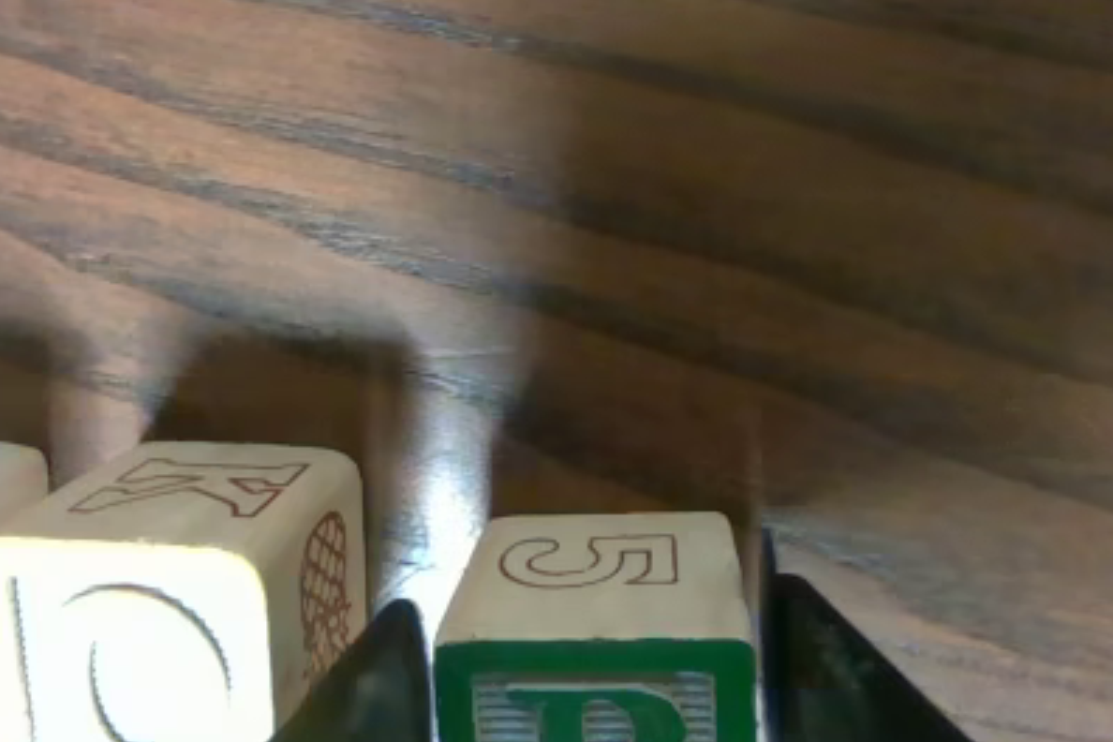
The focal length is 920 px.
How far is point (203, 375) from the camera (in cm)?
11.4
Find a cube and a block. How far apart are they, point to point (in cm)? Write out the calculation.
Cube: at (167, 591), depth ≈ 8.6 cm
Block: at (597, 653), depth ≈ 8.3 cm
Offset across the image ≈ 4.1 cm
Depth offset = 8.6 - 8.3 = 0.3 cm
Straight-line distance = √(offset across the image² + depth offset²) = √(4.1² + 0.3²) = 4.1 cm
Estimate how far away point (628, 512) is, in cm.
11.2
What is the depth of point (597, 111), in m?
0.104
